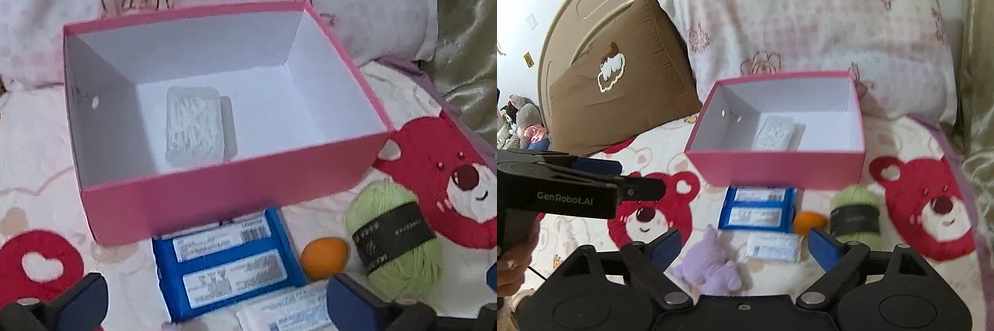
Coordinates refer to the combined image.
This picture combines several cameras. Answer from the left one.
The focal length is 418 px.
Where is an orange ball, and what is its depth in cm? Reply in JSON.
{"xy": [325, 257], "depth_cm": 36.4}
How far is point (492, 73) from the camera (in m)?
0.738
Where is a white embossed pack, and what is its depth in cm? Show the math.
Location: (198, 126)
Edge pixels: (166, 127), (224, 127)
Apparent size = 224 - 166 = 58 px
True size ≈ 6.1 cm
Distance = focal length · true size / apparent size = 418 · 6.1 / 58 = 44.0 cm
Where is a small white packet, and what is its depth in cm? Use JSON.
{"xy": [284, 318], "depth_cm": 33.8}
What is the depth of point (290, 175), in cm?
36.3
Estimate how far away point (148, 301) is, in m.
0.357
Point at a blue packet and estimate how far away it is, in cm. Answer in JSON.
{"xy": [228, 271], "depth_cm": 36.2}
